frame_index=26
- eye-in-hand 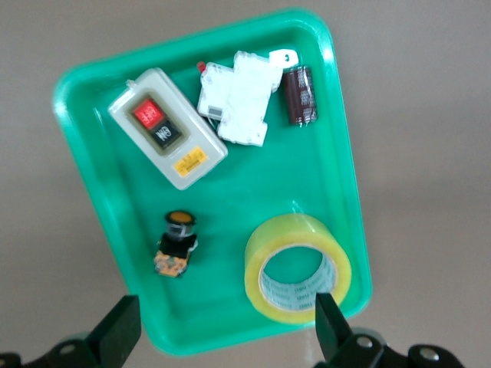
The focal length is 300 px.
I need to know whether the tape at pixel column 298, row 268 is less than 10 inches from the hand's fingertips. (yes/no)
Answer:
yes
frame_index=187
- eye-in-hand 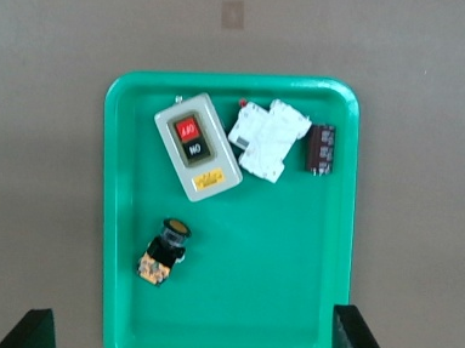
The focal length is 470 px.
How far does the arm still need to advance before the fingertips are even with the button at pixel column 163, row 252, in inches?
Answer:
13.0
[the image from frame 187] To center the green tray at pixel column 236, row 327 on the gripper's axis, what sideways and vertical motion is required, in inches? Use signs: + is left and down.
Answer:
(-0.8, 7.3)
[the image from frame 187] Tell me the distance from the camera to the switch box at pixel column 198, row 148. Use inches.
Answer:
18.2
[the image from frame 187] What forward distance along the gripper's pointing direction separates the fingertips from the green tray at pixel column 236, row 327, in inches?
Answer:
14.0
